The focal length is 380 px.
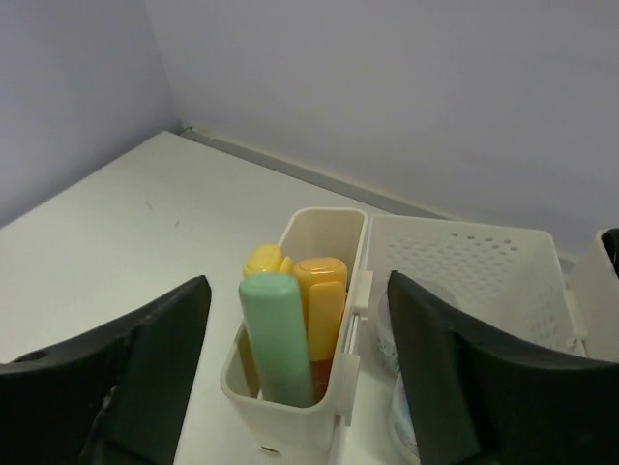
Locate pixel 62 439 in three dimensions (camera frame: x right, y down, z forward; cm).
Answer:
(-4.2, 3.4, 6.3)

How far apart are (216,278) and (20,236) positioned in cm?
25.2

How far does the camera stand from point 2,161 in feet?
1.462

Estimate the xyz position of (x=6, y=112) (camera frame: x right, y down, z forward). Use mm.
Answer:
(-350, -140, 433)

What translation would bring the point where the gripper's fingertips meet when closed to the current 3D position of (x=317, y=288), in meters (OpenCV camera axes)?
(0.008, 0.003, 0.011)

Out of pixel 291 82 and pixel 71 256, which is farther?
pixel 291 82

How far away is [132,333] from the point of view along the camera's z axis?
3.51 inches

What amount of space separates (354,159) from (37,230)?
1.263 ft

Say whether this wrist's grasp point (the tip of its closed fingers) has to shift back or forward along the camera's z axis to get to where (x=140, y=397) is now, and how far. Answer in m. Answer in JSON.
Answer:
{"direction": "back", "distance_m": 0.059}

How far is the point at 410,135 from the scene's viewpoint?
411 mm

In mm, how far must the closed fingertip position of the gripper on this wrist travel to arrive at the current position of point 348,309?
38

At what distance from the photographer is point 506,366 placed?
0.205ft

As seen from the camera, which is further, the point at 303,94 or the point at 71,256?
the point at 303,94

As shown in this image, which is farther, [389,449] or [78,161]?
[78,161]

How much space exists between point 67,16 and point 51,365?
21.11 inches

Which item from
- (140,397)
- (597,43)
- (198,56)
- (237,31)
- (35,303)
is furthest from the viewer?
(198,56)

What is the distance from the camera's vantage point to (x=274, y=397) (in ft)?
0.548

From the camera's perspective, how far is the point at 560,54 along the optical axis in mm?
294

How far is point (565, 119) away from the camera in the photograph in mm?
320

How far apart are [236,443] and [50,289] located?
0.251m

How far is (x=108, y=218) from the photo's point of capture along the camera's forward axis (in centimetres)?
45.0

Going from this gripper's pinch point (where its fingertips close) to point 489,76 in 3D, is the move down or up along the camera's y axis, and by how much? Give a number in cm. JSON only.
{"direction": "up", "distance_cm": 15.8}

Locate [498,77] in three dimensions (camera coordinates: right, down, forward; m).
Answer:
(0.162, -0.136, 0.328)

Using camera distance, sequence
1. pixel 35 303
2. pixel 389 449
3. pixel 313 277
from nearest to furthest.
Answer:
pixel 313 277
pixel 389 449
pixel 35 303

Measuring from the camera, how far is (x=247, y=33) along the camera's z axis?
17.72 inches

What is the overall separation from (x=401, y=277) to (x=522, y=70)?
273mm

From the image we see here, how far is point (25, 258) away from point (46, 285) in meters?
0.058
